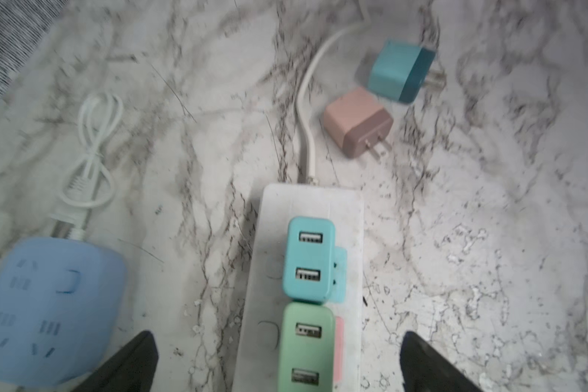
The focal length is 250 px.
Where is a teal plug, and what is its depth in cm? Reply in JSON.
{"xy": [399, 71], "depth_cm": 21.3}
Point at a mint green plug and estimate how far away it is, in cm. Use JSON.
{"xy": [305, 379], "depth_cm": 11.1}
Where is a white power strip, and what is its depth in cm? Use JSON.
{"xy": [288, 200], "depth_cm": 18.1}
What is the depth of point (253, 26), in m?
0.285
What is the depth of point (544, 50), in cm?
23.2
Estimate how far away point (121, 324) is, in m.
0.198
